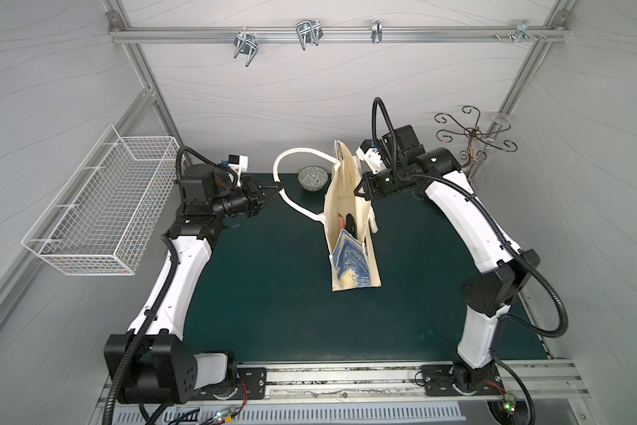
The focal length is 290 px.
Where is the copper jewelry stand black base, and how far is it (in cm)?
(475, 132), 91.2 cm
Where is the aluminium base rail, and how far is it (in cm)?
(536, 379), 77.2 cm
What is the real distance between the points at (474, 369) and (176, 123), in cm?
117.2
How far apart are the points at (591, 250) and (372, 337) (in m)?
0.595
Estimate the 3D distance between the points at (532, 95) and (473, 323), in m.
0.769
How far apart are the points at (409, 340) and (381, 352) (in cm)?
8.9
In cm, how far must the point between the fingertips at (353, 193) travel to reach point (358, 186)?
3.6
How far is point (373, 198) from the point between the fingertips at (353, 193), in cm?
11.2
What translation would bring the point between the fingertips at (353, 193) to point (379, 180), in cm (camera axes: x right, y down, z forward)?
4.7, -2.8, -11.0
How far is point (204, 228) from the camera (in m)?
0.554
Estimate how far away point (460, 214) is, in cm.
50.7
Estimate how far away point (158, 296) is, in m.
0.437
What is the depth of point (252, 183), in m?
0.649
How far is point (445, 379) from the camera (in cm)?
75.1
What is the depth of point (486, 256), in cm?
48.7
